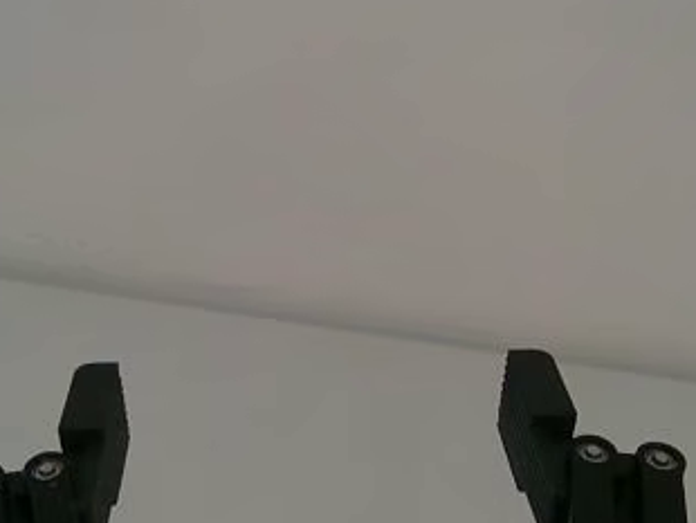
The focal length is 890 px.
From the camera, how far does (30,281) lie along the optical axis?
486 mm

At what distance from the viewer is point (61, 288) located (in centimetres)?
45.8

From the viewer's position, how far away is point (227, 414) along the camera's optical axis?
378 mm

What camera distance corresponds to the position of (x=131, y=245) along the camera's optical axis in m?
0.461

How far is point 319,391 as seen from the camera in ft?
1.304

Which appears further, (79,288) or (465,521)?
(79,288)

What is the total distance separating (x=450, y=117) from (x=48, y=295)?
0.223 m

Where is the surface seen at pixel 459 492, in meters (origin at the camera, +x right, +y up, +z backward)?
(0.044, -0.092, -0.352)

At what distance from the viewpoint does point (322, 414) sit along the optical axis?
384 millimetres

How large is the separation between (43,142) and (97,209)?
0.143 feet

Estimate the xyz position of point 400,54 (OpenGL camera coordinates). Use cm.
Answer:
(2.2, 8.9, -38.6)

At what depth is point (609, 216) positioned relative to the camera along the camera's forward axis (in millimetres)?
409

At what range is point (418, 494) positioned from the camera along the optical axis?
0.348 m

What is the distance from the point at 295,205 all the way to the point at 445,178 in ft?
0.244

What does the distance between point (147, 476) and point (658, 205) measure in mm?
250

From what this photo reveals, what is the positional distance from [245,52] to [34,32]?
10.4 centimetres

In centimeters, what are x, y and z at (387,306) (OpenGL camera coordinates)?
(1.9, -2.3, -45.1)

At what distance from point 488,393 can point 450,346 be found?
0.129ft

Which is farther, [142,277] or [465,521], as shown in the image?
[142,277]

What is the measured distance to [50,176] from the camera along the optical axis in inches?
17.75
